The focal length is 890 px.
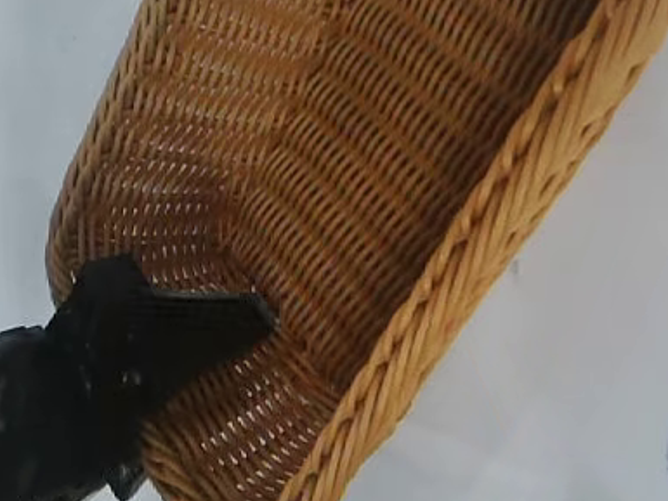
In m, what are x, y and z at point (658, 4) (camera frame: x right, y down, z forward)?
(0.079, -0.060, 0.214)

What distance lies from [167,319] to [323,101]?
113 millimetres

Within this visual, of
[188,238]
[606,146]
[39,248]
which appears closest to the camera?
[606,146]

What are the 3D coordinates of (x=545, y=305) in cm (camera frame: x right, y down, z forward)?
(7.3, 1.9, 31.3)

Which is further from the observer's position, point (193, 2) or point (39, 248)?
point (39, 248)

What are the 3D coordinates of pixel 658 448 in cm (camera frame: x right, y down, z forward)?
(10.2, 6.2, 28.9)

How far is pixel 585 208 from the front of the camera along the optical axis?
0.300m

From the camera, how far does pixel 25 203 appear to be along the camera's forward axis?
1.871ft

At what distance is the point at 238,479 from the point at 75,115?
0.282 metres

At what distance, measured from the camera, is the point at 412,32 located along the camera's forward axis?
34.1cm

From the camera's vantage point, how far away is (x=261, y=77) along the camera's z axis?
0.372 metres

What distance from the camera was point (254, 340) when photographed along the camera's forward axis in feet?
1.226

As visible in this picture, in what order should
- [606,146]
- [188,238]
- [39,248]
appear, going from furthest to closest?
1. [39,248]
2. [188,238]
3. [606,146]

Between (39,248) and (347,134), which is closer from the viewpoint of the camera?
(347,134)

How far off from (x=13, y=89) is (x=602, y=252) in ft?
1.376

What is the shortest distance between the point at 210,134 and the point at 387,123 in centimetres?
7.9

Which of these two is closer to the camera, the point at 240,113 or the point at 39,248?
the point at 240,113

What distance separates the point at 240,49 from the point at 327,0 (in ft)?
0.135

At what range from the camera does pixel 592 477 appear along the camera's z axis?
0.304 metres

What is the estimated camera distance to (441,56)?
1.089ft

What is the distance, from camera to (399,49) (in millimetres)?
346

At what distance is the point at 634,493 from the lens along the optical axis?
29.5 centimetres

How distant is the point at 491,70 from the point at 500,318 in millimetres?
90
